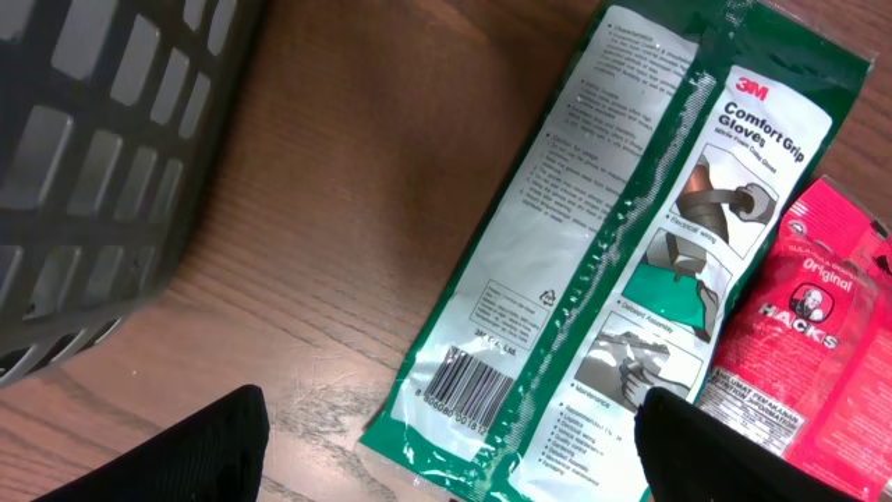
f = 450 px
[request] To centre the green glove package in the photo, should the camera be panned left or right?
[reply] right
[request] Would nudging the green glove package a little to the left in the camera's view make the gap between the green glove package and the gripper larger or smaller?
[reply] smaller
